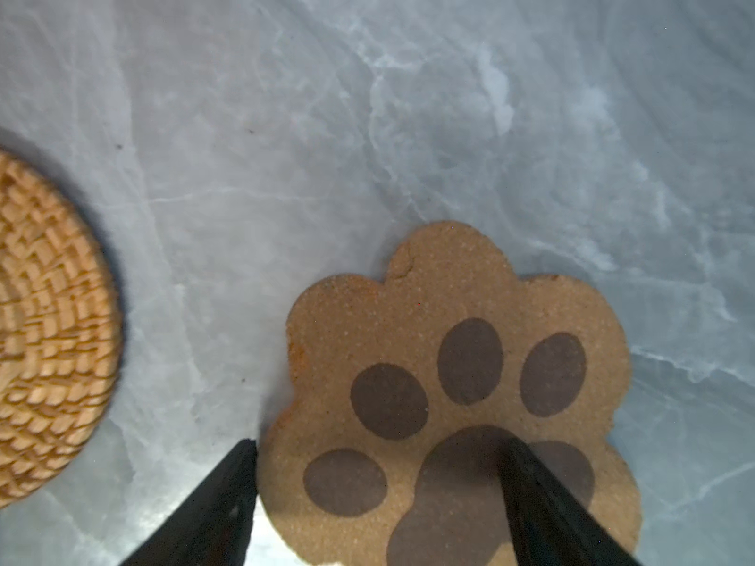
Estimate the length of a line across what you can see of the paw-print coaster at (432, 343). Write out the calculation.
Actual size: about 10.1 cm
Opposite edges: (291, 393), (625, 393)
Size in pixels = 625 - 291 = 334 px
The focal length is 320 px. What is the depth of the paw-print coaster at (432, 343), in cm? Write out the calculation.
Depth = focal length * actual size / size in pixels = 320 * 10.1 / 334 = 9.7 cm
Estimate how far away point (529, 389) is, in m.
0.095
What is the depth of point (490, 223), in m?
0.100
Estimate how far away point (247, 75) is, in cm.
9.6
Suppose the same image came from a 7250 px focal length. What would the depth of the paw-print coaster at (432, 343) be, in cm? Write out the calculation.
Depth = focal length * actual size / size in pixels = 7250 * 10.1 / 334 = 219.2 cm
